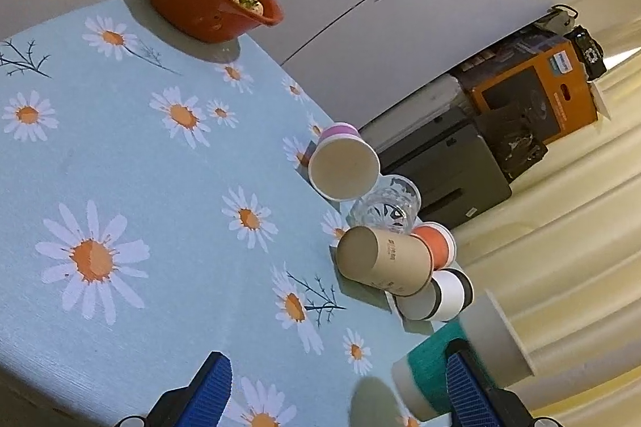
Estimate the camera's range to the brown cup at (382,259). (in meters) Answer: ~0.310 meters.
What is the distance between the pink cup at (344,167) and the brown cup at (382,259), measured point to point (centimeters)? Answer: ~11.5 centimeters.
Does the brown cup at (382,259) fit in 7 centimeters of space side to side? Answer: Yes.
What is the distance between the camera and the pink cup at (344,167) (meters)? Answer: ~0.360 meters.
